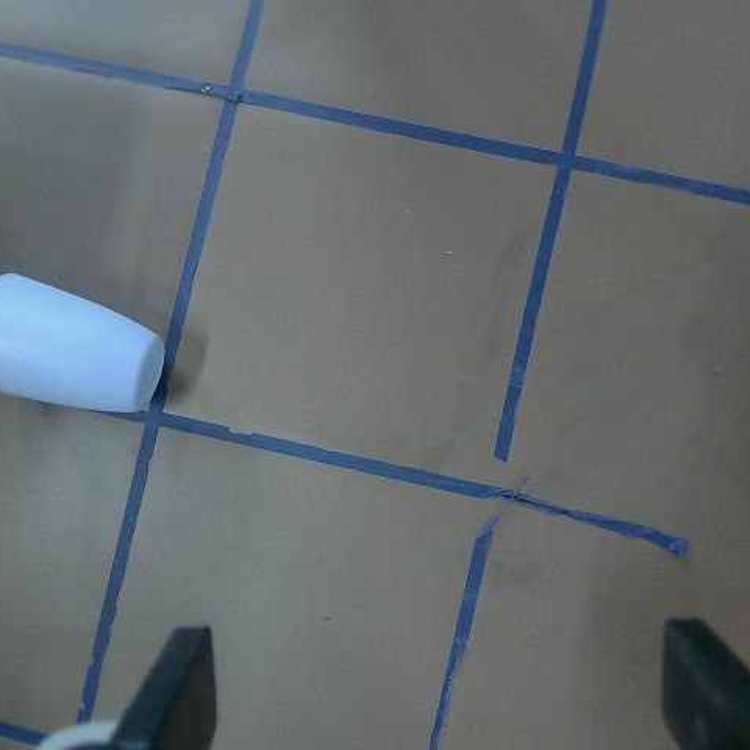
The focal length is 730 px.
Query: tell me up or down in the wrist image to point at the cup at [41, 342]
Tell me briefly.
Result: Up, as the camera sees it.
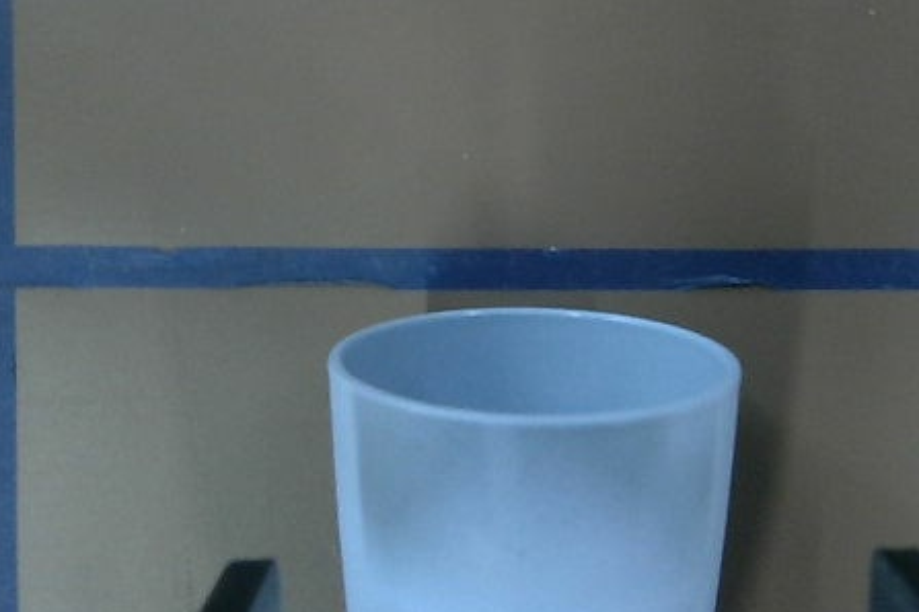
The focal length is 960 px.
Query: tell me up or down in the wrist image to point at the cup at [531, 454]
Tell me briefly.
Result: Up, as the camera sees it.
